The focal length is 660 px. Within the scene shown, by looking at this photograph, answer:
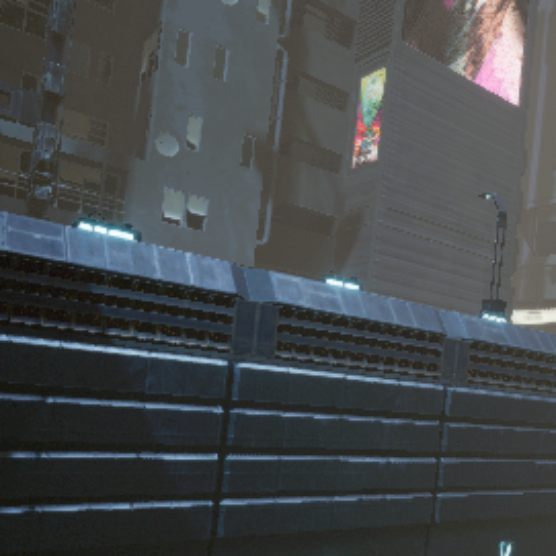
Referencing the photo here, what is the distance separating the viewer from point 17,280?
1254cm

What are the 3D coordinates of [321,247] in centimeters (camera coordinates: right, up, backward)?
(222, 130, -3178)

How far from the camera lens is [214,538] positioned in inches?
528

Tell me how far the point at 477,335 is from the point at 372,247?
11785 millimetres

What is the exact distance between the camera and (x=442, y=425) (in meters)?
16.5

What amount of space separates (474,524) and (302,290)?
818cm

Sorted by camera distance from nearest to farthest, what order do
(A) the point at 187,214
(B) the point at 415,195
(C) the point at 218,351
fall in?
(C) the point at 218,351 → (A) the point at 187,214 → (B) the point at 415,195

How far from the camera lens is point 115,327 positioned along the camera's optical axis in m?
13.4

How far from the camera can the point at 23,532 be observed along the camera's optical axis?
38.4 ft

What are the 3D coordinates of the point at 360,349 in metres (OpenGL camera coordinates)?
(2.02, -1.77, -15.78)

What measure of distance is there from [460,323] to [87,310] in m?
9.85

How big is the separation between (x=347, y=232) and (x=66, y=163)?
11.8 m

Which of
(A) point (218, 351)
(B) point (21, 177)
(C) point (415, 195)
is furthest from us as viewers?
(C) point (415, 195)

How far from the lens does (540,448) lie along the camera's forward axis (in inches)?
713

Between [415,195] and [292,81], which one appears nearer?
[415,195]

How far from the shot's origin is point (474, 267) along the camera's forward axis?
3250cm

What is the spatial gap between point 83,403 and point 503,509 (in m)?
11.7

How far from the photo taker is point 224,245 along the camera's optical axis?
2784 cm

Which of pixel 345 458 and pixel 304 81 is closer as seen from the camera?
pixel 345 458

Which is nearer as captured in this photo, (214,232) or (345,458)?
(345,458)

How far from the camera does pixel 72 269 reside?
42.9 ft

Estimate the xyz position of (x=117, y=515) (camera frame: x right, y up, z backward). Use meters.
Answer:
(-2.84, -4.41, -12.41)

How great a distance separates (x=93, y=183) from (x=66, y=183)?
0.90 metres
